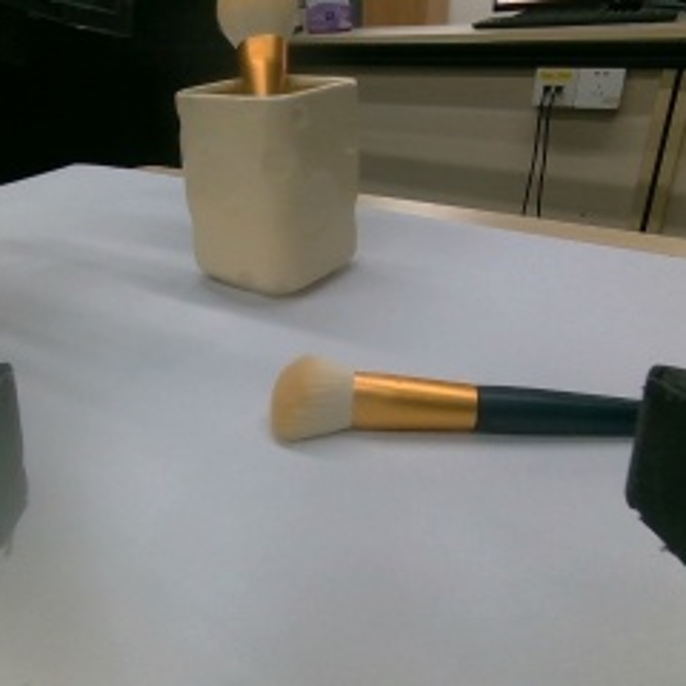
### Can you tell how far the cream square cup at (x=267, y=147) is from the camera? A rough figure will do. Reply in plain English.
Measured from the camera, the cream square cup at (x=267, y=147) is 31 cm away.

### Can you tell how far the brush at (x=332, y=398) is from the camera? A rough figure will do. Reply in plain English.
Measured from the camera, the brush at (x=332, y=398) is 23 cm away.

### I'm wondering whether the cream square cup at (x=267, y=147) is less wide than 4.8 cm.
no

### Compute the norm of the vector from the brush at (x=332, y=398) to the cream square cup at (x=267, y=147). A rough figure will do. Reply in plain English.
The vector from the brush at (x=332, y=398) to the cream square cup at (x=267, y=147) has a length of 14 cm.

